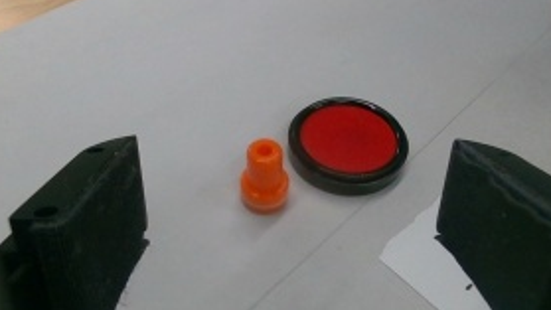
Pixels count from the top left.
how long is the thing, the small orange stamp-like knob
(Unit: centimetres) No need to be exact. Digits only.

4

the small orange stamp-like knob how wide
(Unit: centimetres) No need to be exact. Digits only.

2

